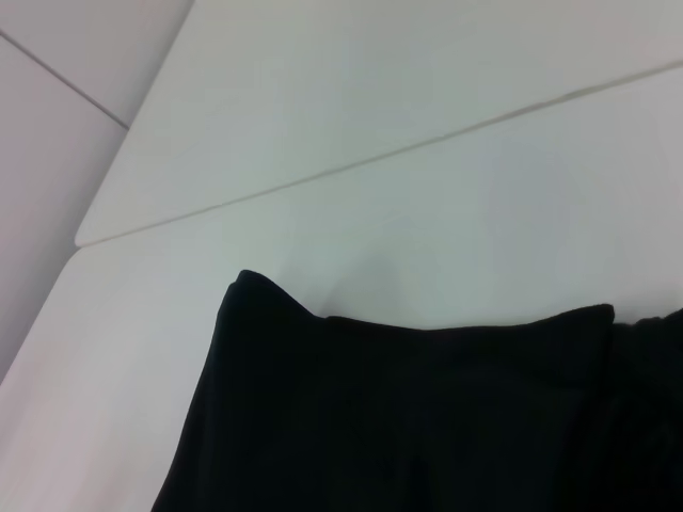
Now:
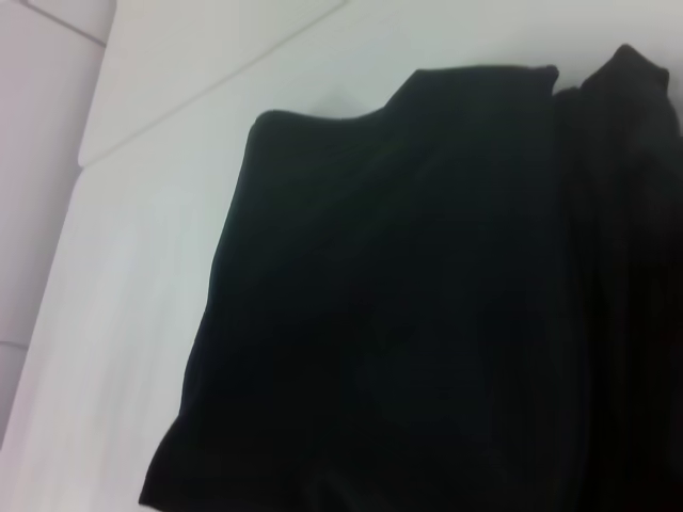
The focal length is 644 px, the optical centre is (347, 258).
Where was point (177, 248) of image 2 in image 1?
[179, 366]
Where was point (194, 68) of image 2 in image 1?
[229, 172]
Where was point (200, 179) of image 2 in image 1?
[219, 293]
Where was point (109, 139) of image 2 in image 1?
[116, 224]
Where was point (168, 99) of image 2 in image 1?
[193, 197]
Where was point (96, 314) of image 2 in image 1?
[63, 421]
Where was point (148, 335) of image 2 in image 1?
[125, 465]
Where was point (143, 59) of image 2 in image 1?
[170, 150]
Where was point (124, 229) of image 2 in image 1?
[116, 329]
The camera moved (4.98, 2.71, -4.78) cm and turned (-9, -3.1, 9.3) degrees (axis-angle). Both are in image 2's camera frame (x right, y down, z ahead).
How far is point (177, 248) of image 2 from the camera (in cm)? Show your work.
Same point in image 1: (179, 366)
Lens distortion: small
Without the rotation = (179, 366) rotated by (9, 3.1, -9.3) degrees = (229, 286)
Shift in x = 229 − 177 = 52 px
Pixels from centre = 229 − 347 = -118 px
Depth = (focal length × move right − pixels from centre × move ahead) / shift = (644 × 4.98 − (-118) × (-4.78)) / 52 = (3207.12 − 564.04) / 52 = 2643.08 / 52 = 50.8 cm
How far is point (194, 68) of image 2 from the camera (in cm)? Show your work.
Same point in image 1: (229, 172)
Lens distortion: small
Without the rotation = (229, 172) rotated by (9, 3.1, -9.3) degrees = (241, 86)
Shift in x = 241 − 194 = 47 px
Pixels from centre = 241 − 347 = -106 px
Depth = (focal length × move right − pixels from centre × move ahead) / shift = (644 × 4.98 − (-106) × (-4.78)) / 47 = (3207.12 − 506.68) / 47 = 2700.44 / 47 = 57.5 cm
